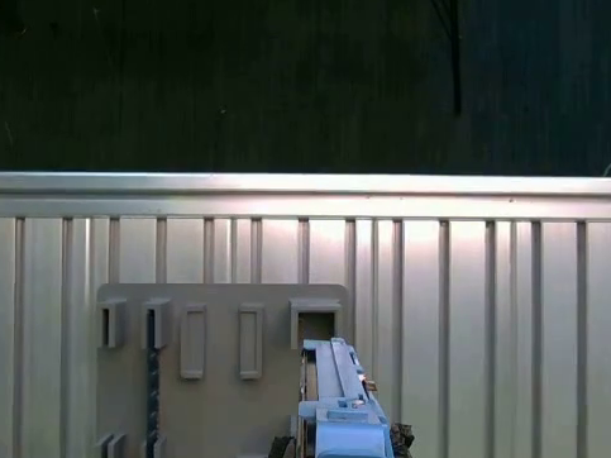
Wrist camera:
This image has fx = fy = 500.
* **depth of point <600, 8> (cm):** 130.1
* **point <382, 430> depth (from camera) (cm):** 12.6
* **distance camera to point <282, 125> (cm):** 125.6
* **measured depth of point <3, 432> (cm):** 40.8
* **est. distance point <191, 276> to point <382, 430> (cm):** 31.3
